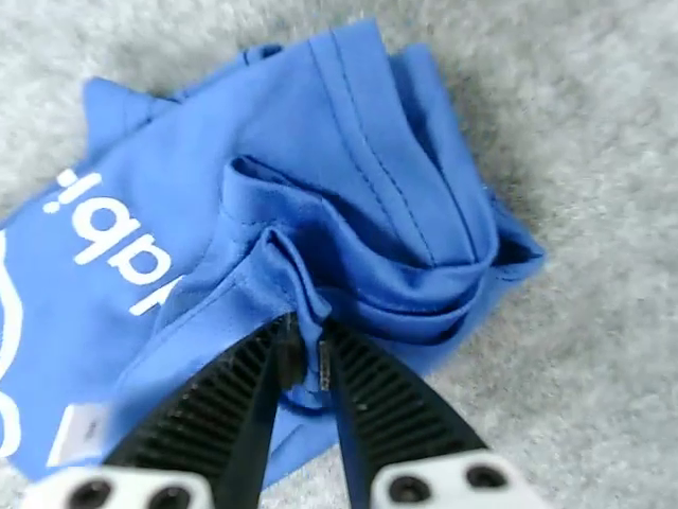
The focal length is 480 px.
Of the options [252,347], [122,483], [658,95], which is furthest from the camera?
[658,95]

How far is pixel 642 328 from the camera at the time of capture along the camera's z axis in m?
0.16

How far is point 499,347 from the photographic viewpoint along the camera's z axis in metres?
0.17

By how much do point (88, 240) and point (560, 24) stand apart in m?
0.15

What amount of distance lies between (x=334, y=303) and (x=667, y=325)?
11.7 centimetres

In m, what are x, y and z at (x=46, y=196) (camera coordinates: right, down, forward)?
(-0.088, -0.017, 0.152)

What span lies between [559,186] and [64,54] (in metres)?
0.16

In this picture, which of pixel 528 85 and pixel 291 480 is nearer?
pixel 528 85

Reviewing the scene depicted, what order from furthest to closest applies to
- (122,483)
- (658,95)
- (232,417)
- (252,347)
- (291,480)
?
1. (291,480)
2. (658,95)
3. (252,347)
4. (232,417)
5. (122,483)

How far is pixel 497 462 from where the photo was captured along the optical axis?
0.249 feet

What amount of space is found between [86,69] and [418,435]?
139 mm

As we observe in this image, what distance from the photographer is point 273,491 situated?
0.19 m

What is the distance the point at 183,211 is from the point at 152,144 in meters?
0.02

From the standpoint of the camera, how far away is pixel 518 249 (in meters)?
0.13

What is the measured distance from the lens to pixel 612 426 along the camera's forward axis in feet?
0.57

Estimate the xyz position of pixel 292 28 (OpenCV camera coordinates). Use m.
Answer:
(-0.010, -0.065, 0.141)

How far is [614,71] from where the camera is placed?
0.466 feet

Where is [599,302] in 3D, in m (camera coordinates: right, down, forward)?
(0.091, 0.017, 0.161)

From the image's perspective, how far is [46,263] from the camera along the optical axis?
5.91 inches

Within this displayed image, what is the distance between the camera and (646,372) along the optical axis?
0.17 m

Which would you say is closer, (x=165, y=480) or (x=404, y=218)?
(x=165, y=480)

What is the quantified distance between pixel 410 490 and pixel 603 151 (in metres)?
0.12

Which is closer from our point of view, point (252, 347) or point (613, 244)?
point (252, 347)
